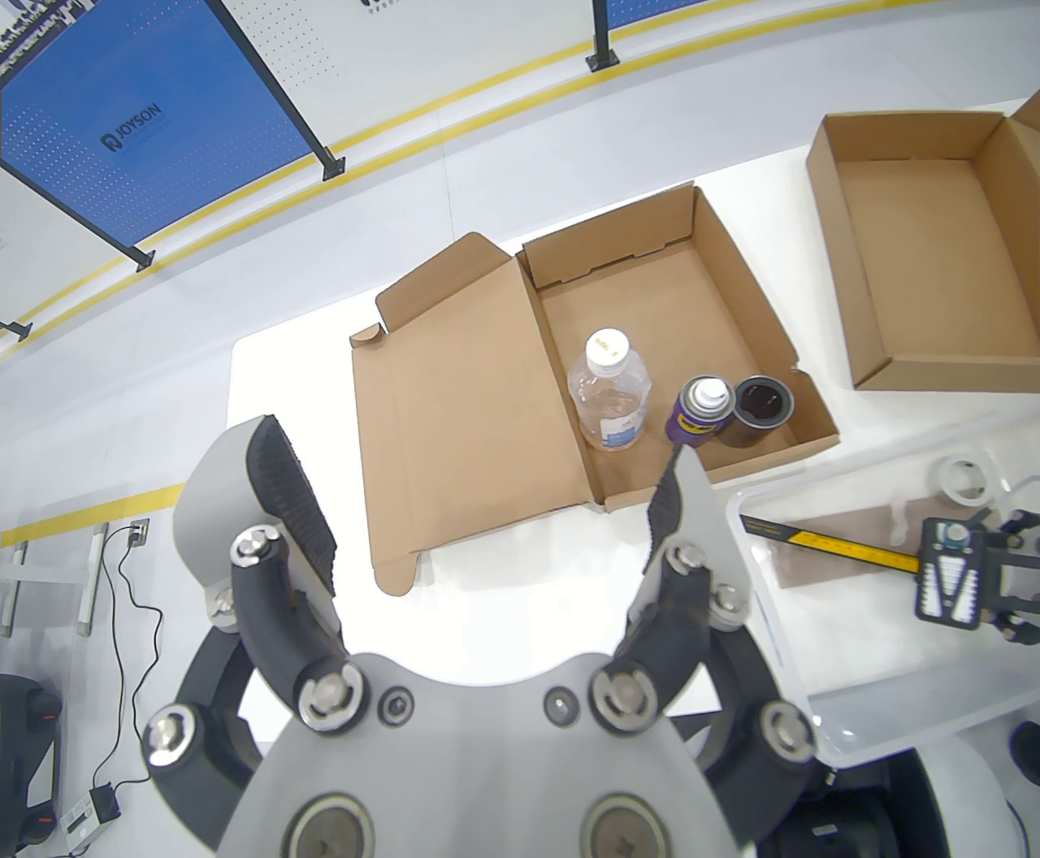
To grasp the white cap @ (608,349), what opening width is needed? Reply in plain English.
=> It's about 30mm across.
Give me the range from the camera to the white cap @ (608,349). Reply in plain English.
=> It's 273mm away.
How far back from the lens is the spray can @ (705,400)? Reply in plain English.
=> Approximately 319mm.
Which one is more in the foreground, the bottle @ (608,383) or the brown cardboard box @ (467,421)? Reply in plain English.
=> The bottle is in front.
What is the true 3D distance from the brown cardboard box @ (467,421) to the white cap @ (608,349)? Reply in plain English.
=> The distance is about 212mm.
